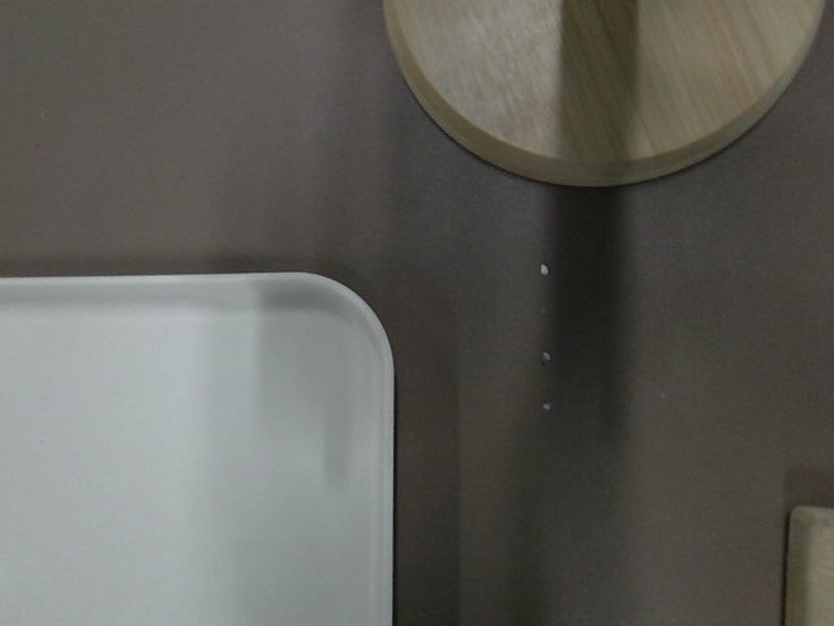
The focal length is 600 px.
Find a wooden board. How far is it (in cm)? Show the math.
Position in the image: (571, 91)
Edge pixels: (415, 92), (782, 92)
Size in the image = 782 - 415 = 367 px
Actual size ≈ 12.2 cm
Depth = focal length * actual size / size in the image = 600 * 12.2 / 367 = 19.9 cm
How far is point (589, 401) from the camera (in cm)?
20.2
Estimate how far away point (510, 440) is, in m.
0.205
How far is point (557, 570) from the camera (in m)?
0.199
